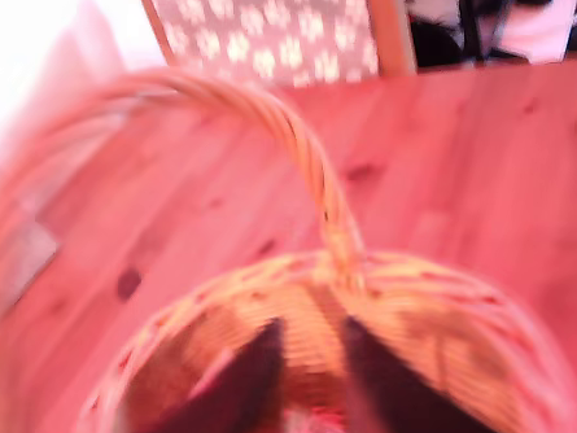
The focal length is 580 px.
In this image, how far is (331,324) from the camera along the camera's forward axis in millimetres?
313

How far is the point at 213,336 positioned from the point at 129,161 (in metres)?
0.44

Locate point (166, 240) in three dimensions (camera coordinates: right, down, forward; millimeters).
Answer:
(-117, 23, 562)

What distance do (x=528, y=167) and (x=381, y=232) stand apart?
123mm

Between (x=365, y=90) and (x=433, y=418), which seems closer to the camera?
(x=433, y=418)

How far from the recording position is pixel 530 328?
0.724ft

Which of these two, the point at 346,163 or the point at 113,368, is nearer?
the point at 113,368

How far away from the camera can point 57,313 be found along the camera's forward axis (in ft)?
1.78

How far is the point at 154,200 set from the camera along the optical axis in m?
0.62

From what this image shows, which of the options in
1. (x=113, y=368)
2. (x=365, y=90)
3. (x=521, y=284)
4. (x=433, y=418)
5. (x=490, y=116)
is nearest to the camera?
(x=433, y=418)

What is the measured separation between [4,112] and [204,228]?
11.76 inches

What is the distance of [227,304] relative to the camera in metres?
0.31

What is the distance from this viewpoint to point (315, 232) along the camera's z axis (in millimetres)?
488

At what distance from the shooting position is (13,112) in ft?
2.22

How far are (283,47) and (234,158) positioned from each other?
0.510 feet

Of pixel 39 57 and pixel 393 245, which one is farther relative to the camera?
pixel 39 57

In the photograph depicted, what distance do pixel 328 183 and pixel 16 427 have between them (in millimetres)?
354

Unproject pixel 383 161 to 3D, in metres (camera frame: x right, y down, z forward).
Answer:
(0.085, -0.050, 0.525)

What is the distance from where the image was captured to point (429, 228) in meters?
0.44

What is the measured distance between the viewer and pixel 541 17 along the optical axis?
1.29 meters

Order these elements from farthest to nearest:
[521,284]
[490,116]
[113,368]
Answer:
[490,116]
[521,284]
[113,368]

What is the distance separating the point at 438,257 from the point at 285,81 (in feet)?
1.19

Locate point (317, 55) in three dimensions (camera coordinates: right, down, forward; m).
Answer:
(0.033, -0.185, 0.668)
